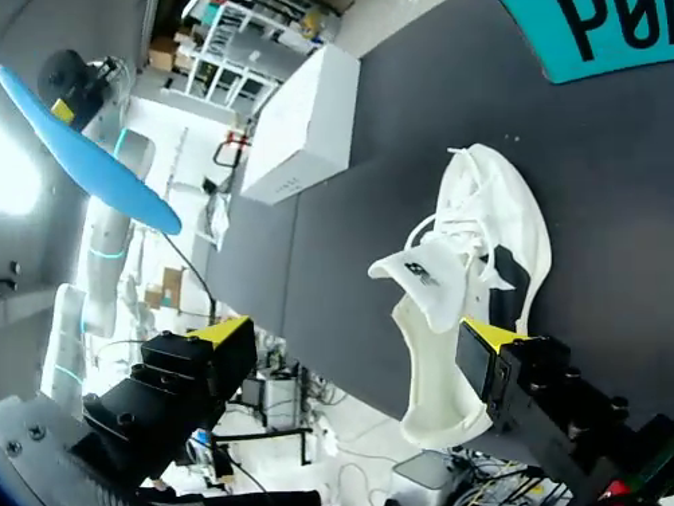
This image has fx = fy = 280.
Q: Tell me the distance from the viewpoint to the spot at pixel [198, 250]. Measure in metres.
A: around 2.219 metres
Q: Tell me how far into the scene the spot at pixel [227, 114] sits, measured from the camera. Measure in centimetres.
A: around 425.0 centimetres
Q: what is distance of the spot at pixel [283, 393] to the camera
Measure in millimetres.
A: around 1800 millimetres
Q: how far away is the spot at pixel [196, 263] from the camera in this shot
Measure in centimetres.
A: around 217.4 centimetres
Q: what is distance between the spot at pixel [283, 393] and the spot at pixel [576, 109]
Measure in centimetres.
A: around 207.1 centimetres
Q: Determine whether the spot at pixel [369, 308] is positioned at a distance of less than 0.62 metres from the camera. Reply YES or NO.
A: YES
